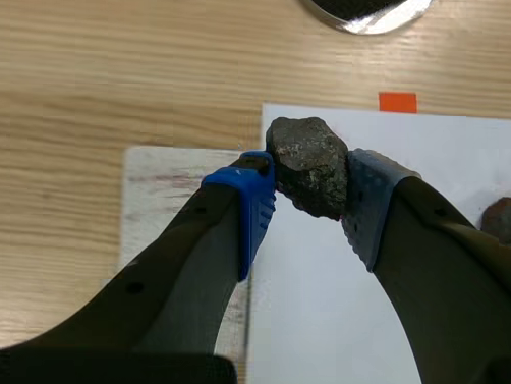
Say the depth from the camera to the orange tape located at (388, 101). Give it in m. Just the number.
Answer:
0.205
